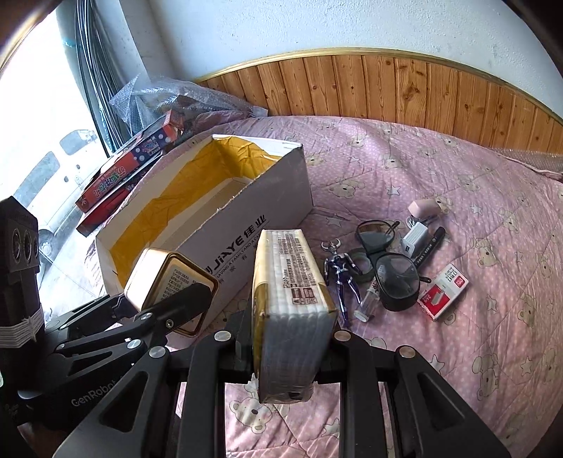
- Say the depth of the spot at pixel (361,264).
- That's 27.4 centimetres.
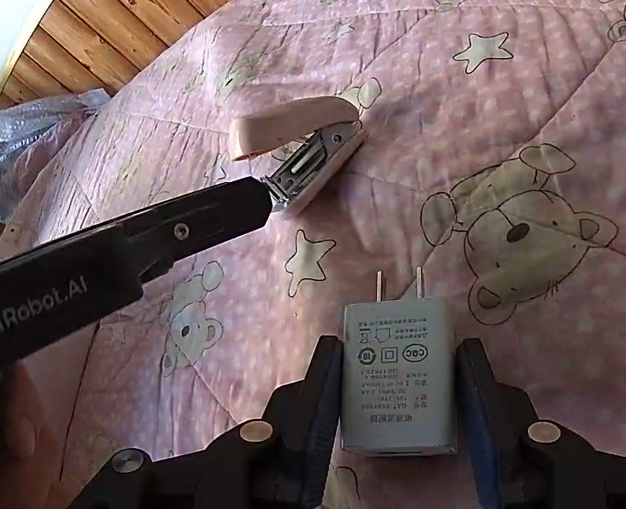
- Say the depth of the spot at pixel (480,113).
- That's 16.1 centimetres.
